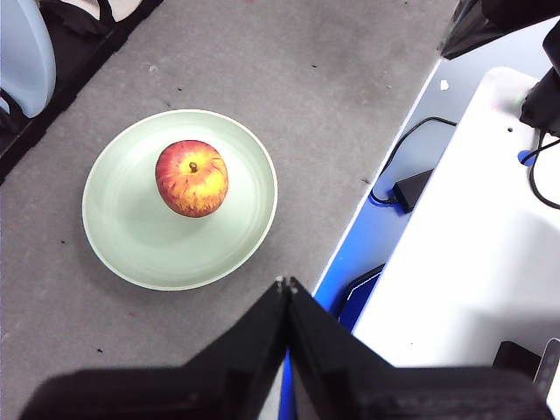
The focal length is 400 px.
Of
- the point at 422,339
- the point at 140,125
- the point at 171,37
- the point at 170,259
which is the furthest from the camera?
the point at 171,37

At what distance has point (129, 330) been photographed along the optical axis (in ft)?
1.291

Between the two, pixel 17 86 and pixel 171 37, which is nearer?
pixel 17 86

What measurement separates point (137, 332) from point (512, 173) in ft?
1.401

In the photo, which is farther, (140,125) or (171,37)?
(171,37)

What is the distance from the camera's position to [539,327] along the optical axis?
1.268 feet

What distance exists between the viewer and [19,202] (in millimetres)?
440

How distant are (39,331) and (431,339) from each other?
1.256 ft

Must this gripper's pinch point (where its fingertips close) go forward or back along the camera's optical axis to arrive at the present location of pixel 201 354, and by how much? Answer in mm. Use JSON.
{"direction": "back", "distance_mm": 50}

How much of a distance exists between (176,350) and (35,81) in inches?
12.47

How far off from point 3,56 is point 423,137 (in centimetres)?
120.9

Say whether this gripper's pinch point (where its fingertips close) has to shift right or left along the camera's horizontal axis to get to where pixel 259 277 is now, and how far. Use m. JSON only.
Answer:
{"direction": "left", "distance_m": 0.028}

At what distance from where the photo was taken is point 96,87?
0.487 metres

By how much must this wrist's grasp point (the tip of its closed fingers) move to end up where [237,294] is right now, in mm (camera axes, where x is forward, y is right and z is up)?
(271, -50, -58)

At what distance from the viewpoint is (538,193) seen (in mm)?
427

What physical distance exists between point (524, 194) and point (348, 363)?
429 millimetres

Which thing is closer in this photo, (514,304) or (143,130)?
(514,304)

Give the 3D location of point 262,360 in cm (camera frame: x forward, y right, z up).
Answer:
(8.4, -0.5, -3.1)

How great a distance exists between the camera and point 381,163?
1.481 ft

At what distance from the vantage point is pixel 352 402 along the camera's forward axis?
53 mm

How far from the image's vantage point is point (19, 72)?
1.406ft

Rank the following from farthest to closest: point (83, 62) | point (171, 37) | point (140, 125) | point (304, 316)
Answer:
1. point (171, 37)
2. point (83, 62)
3. point (140, 125)
4. point (304, 316)

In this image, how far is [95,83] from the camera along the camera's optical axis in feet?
1.605

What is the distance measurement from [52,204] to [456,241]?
1.430 ft

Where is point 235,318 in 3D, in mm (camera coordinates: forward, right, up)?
(396, -50, -108)

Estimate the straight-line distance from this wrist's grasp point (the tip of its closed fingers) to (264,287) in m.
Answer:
0.279

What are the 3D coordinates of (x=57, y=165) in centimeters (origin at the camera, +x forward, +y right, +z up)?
(45.4, -26.0, 5.1)
